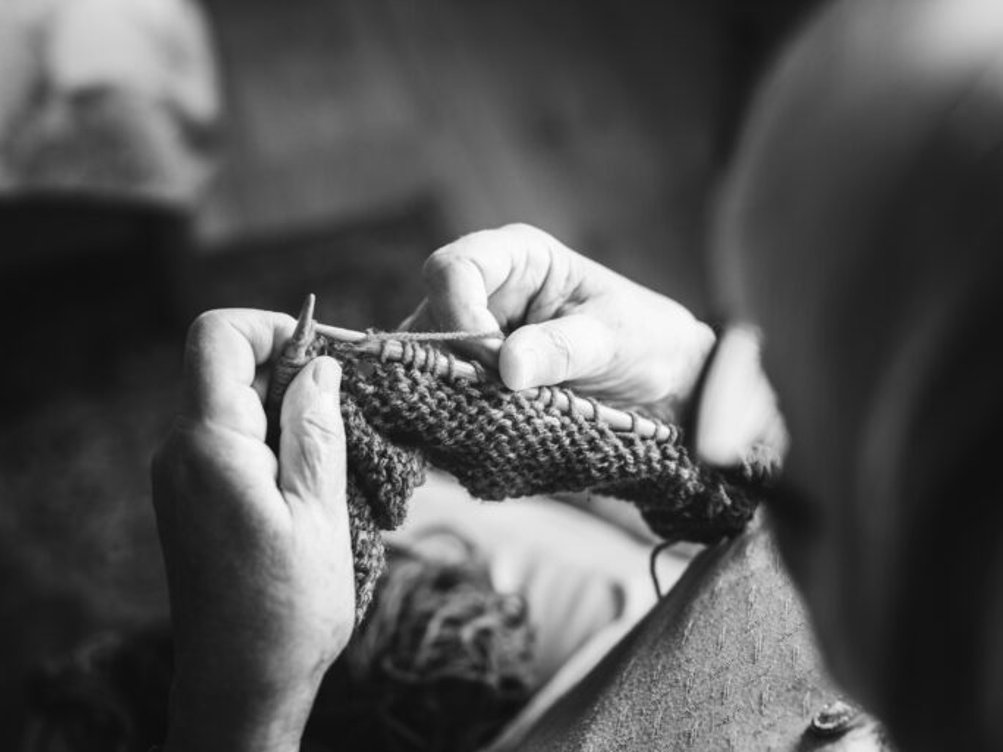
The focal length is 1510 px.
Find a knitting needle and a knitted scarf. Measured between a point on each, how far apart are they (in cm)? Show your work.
Knitting needle: pixel (527, 393), depth ≈ 64.0 cm
Knitted scarf: pixel (509, 453), depth ≈ 64.2 cm
Difference across the image ≈ 2.7 cm
Depth difference = 64.2 - 64.0 = 0.2 cm
Distance = sqrt(difference across the image^2 + depth difference^2) = sqrt(2.7^2 + 0.2^2) = 2.7 cm
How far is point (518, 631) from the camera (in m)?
0.84
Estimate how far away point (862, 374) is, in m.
0.48
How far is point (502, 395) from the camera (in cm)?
63.4
